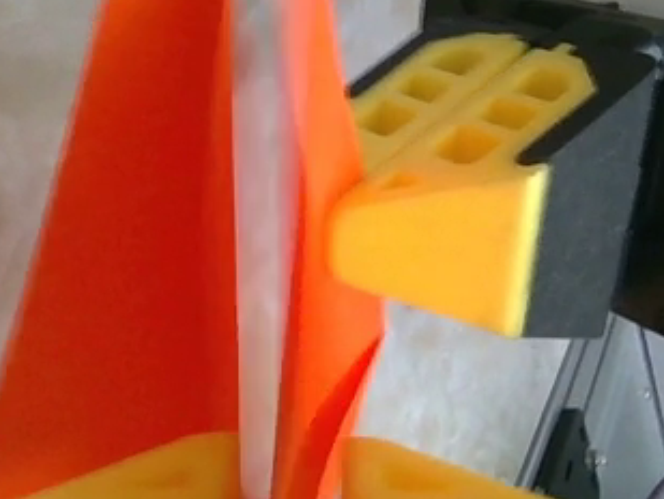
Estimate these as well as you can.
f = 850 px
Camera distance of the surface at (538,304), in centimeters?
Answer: Maybe 15.2 cm.
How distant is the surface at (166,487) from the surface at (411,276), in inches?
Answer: I get 2.8 in.
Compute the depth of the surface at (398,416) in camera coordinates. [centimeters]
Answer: Close to 35.4 cm.
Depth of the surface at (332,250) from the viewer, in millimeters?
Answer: 140 mm or so.
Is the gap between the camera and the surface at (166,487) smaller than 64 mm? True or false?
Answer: False.
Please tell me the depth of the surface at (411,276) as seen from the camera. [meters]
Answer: That's 0.144 m.
